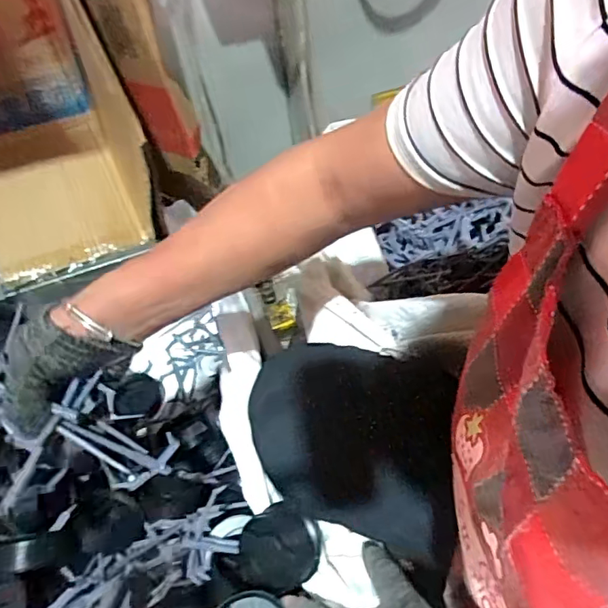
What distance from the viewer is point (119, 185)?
86.9 centimetres

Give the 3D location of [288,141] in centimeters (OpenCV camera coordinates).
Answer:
(-1.7, -24.9, 80.1)

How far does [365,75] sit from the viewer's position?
0.711 metres

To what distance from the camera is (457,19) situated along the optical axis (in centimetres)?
67.8

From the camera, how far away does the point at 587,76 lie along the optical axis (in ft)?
0.638

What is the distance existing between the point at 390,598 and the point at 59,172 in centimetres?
75.4

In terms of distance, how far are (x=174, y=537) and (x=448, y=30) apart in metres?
0.721

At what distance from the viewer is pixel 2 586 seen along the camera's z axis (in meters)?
0.514

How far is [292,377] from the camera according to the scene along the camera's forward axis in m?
0.398

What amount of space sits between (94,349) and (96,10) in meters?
0.431

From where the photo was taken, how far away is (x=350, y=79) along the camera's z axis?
715 millimetres

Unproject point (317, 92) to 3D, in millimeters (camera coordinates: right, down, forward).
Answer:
(25, -296, 724)

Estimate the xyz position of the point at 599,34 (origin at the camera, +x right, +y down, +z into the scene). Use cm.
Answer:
(11.5, -10.4, 18.9)

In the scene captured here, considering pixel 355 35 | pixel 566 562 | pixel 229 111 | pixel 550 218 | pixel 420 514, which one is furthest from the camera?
pixel 229 111

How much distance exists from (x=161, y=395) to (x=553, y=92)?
28.69 inches

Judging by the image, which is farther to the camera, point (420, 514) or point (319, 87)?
point (319, 87)

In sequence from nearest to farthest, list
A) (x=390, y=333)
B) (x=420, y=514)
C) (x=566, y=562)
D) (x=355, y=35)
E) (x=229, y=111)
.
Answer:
(x=566, y=562)
(x=420, y=514)
(x=390, y=333)
(x=355, y=35)
(x=229, y=111)

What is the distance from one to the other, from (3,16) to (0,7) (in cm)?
1.2

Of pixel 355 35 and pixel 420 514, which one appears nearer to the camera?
pixel 420 514

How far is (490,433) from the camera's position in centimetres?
24.7

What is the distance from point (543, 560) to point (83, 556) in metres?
0.535

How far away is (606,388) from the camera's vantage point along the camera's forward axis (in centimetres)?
19.2

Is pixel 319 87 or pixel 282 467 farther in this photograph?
pixel 319 87
